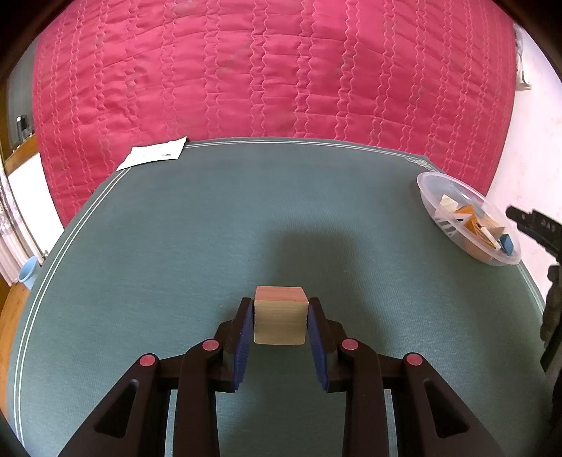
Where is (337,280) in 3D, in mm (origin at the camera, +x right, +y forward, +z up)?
(47, 181, -29)

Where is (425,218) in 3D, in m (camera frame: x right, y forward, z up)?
(0.205, 0.261, 0.040)

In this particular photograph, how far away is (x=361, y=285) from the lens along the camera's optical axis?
0.582ft

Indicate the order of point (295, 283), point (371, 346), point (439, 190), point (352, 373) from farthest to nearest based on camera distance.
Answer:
point (439, 190), point (295, 283), point (371, 346), point (352, 373)

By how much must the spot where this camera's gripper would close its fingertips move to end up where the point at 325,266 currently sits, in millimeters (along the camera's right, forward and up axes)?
(39, 60, 17)

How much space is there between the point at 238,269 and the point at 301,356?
9.0 cm

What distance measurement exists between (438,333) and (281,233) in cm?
18.0

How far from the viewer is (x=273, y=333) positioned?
11.4 centimetres

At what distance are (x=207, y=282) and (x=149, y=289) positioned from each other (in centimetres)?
5.5

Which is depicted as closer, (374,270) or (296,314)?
(296,314)

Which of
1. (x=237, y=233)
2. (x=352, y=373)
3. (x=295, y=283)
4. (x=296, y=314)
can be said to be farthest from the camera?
(x=237, y=233)

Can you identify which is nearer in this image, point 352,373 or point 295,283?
point 352,373

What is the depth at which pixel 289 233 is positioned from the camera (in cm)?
22.0

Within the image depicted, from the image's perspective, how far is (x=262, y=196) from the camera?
26.6 cm

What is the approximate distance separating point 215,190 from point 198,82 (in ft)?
0.97

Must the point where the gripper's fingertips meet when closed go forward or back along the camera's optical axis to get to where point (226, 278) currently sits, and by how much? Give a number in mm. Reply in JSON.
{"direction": "forward", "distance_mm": 44}

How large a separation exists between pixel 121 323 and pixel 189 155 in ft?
1.10

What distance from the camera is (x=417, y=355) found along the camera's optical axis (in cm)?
6.3

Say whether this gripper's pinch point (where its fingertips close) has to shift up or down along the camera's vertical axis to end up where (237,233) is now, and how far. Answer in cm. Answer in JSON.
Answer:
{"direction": "up", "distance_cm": 4.8}

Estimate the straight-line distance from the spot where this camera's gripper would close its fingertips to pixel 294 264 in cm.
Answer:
6.4

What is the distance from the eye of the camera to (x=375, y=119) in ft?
1.43

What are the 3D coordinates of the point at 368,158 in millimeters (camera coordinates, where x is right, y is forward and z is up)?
(182, 403, 185)

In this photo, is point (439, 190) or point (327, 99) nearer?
point (439, 190)

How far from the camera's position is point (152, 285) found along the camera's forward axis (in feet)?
0.54

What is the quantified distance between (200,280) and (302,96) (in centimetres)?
43.8

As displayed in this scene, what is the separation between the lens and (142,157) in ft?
1.16

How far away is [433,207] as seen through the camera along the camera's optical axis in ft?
0.76
